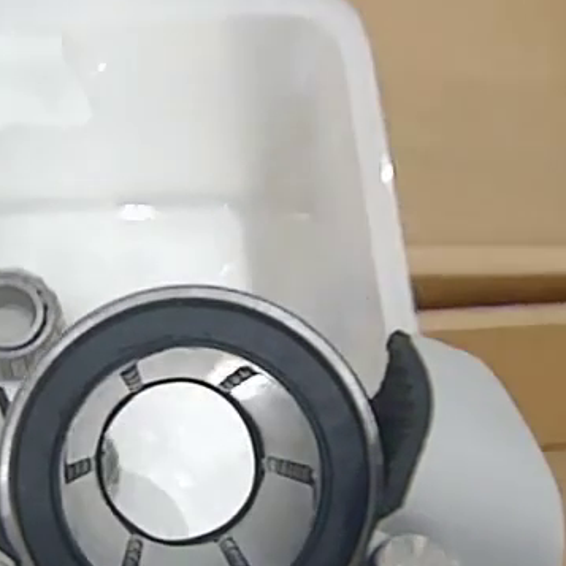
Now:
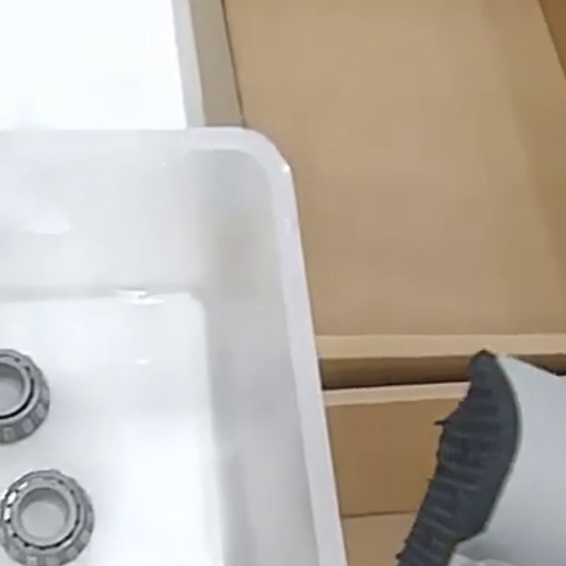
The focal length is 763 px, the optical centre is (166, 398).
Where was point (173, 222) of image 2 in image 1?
[214, 114]
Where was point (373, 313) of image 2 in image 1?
[436, 229]
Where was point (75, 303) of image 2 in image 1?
[92, 216]
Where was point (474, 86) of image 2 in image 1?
out of view
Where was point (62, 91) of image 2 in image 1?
out of view
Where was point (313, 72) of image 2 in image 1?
out of view
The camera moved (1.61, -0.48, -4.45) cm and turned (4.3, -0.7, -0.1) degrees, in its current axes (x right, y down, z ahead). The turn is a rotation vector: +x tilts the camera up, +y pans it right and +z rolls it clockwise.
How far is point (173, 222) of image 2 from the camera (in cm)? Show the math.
In image 1: (214, 114)
Lens distortion: small
Corrected for the turn = (214, 114) rotated by (-4.3, 0.7, 0.1) degrees = (223, 177)
Disparity in x = 223 - 173 = 50 px
Pixels from centre = 223 - 166 = 57 px
Depth = (focal length × move right - pixels from centre × move ahead) / disparity = (763 × 1.61 - 57 × (-4.45)) / 50 = (1228.43 - (-253.65)) / 50 = 1482.08 / 50 = 29.6 cm
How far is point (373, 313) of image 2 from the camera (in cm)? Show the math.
In image 1: (436, 229)
Lens distortion: small
Corrected for the turn = (436, 229) rotated by (-4.3, 0.7, 0.1) degrees = (443, 288)
Disparity in x = 443 - 373 = 70 px
Pixels from centre = 443 - 166 = 277 px
Depth = (focal length × move right - pixels from centre × move ahead) / disparity = (763 × 1.61 - 277 × (-4.45)) / 70 = (1228.43 - (-1232.65)) / 70 = 2461.08 / 70 = 35.2 cm
